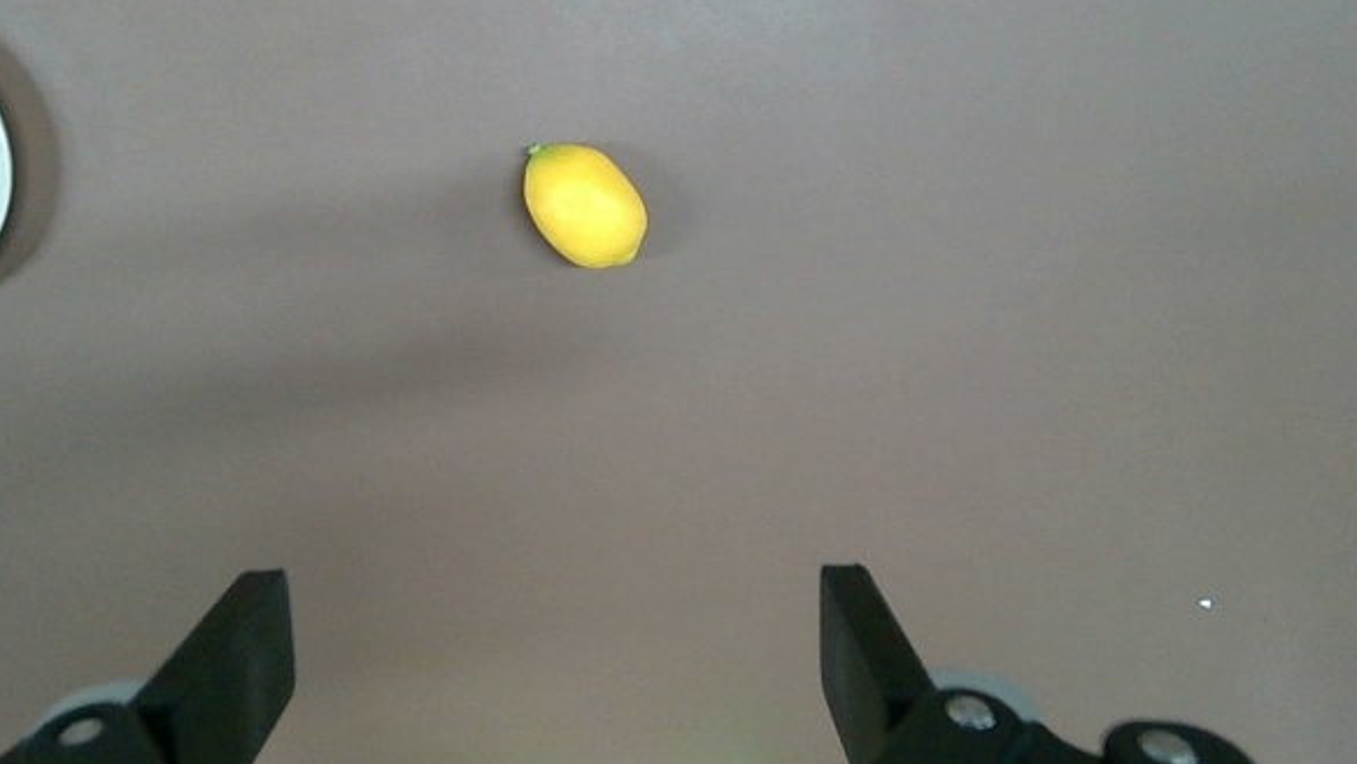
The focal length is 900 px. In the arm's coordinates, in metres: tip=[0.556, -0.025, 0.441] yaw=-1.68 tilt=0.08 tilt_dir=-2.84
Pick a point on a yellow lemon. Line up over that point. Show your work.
Yellow lemon: pixel (585, 206)
Spot straight below the gripper: (573, 229)
Error right in the picture ≈ 0.007 m
Error up in the picture ≈ 0.015 m
Picture right, in the arm's axes = (cos(yaw), sin(yaw)) = (cos(-1.68), sin(-1.68)) = (-0.109, -0.994)
Picture up, in the arm's axes = (-sin(yaw), cos(yaw)) = (0.994, -0.109)
Move = error right × picture right + error up × picture up = 0.007 × (-0.109, -0.994) + 0.015 × (0.994, -0.109) = (0.014, -0.009) m
New position = tip + move = (0.556, -0.025) + (0.014, -0.009) = (0.570, -0.034) m
Distance to move = √(0.014² + (-0.009)²) = 0.017 m
Lined up before the move (within 0.02 m)? 0.017 < 0.02, so yes
